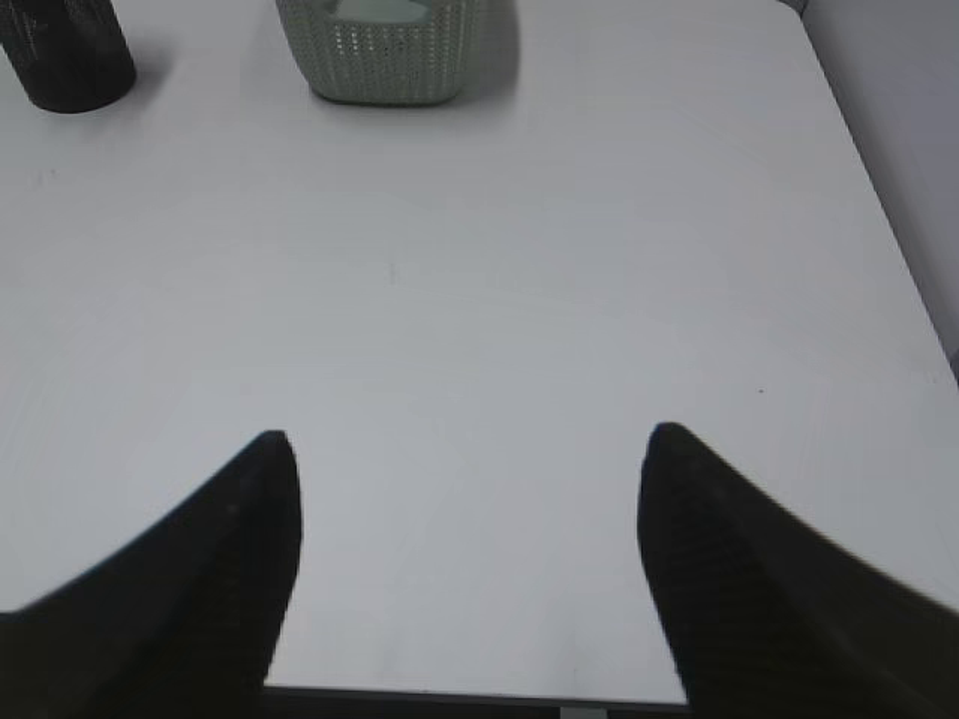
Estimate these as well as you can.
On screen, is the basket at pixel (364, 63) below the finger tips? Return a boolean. false
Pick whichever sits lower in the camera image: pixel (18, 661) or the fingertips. pixel (18, 661)
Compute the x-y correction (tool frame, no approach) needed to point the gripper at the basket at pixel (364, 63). 6.7 centimetres left, 3.1 centimetres up
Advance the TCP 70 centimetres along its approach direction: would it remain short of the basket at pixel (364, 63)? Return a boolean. false
